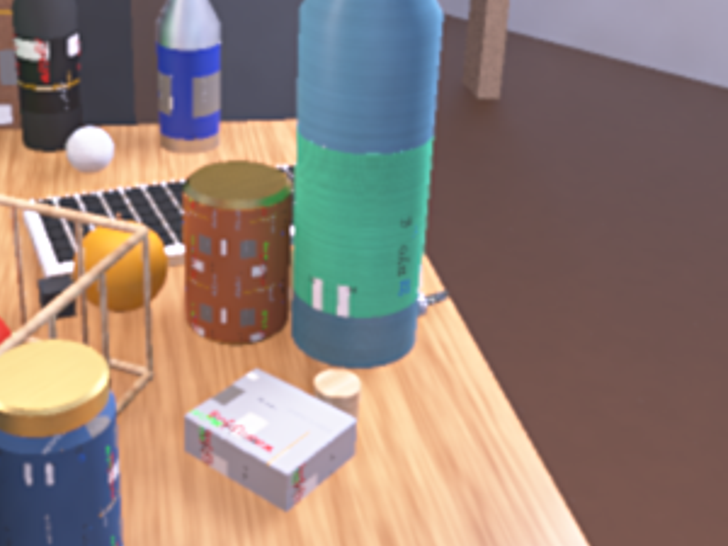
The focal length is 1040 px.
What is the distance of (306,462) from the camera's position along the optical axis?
58.0 centimetres

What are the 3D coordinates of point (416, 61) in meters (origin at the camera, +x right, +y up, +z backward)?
(0.031, 0.125, -0.607)

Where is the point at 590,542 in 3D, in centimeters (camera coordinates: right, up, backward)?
(36.1, -42.6, -174.8)

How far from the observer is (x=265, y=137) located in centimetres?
105.0

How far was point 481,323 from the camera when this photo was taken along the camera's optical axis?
7.554 ft

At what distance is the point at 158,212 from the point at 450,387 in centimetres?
30.6

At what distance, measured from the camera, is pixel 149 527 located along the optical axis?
1.849ft

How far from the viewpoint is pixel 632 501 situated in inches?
72.42

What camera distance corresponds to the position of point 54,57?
943 mm

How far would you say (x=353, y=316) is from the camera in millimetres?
682

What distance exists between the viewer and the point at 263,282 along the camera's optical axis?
2.283ft
